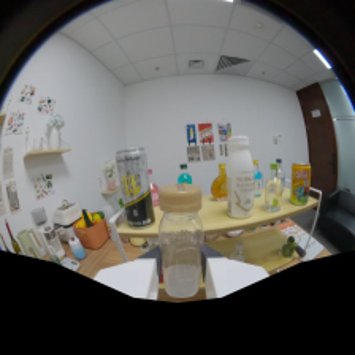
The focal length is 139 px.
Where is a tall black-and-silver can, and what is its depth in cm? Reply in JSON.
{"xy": [135, 189], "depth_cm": 22.2}
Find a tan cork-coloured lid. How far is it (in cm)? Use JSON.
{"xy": [181, 199], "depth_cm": 9.3}
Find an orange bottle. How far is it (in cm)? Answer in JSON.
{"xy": [219, 181], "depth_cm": 33.3}
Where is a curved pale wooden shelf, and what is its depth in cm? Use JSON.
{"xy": [270, 216], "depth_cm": 21.1}
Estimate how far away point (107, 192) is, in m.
1.292
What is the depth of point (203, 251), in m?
0.105
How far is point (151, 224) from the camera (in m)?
0.244
